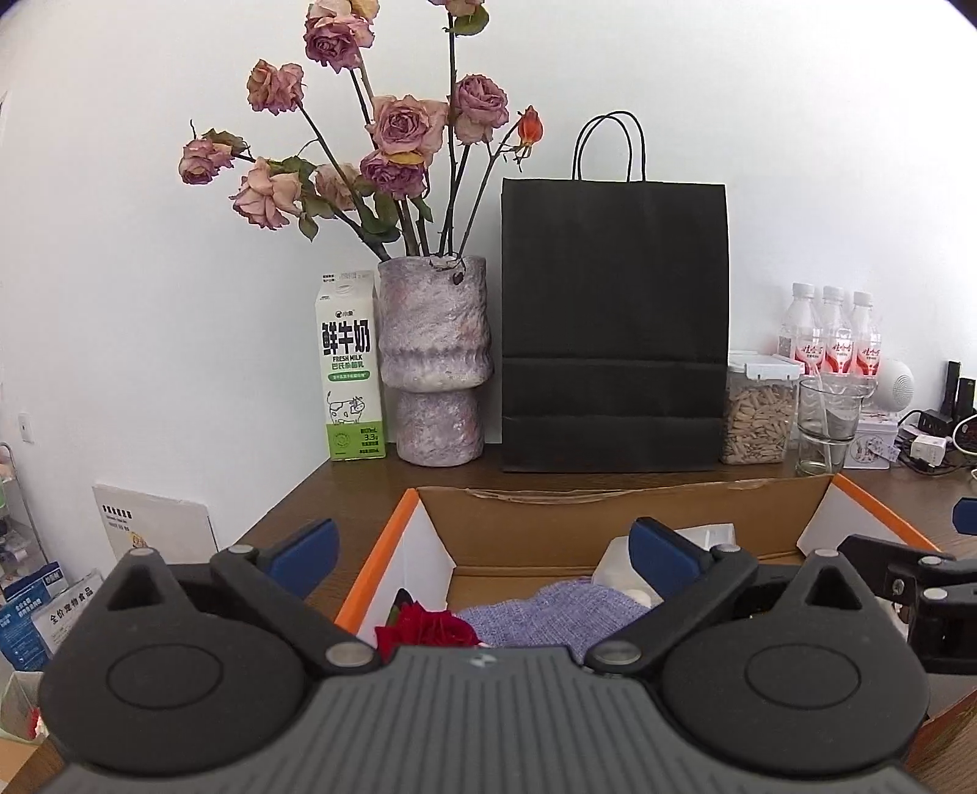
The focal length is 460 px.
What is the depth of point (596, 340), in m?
0.478
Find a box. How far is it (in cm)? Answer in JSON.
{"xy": [344, 304], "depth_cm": 51.7}
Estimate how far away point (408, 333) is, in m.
0.487
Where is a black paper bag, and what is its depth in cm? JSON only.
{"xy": [615, 274], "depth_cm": 46.2}
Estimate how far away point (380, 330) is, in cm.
54.0
